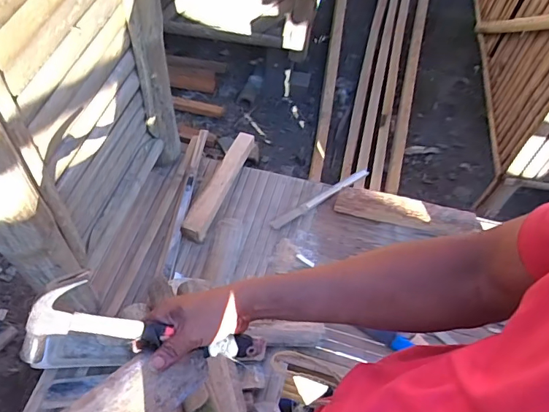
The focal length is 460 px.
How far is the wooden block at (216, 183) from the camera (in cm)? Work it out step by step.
Edges: (247, 133), (189, 239)
Actual size ≈ 30.2 cm
Size in the image = √((247 − 189)² + (239 − 133)²) = 121 px
Depth = focal length × actual size / size in the image = 460 × 30.2 / 121 = 114.8 cm
